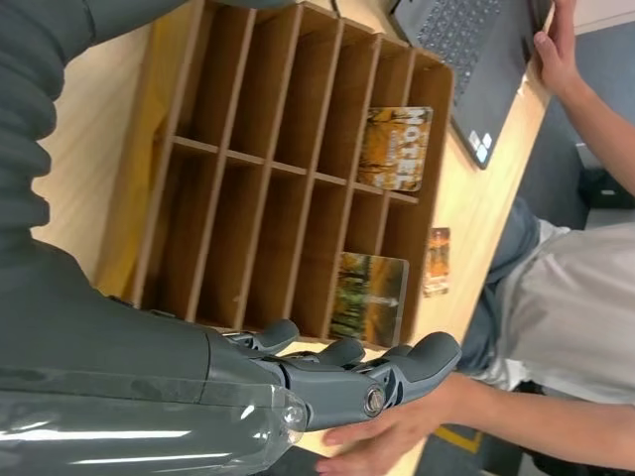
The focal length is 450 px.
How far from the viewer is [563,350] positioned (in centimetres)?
57.9

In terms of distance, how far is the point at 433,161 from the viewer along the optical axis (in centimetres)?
31.8

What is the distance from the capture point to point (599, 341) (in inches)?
21.51

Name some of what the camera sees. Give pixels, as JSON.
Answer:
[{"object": "wooden slotted card rack", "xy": [259, 169]}]

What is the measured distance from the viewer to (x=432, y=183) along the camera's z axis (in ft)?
1.041

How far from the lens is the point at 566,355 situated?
575 mm
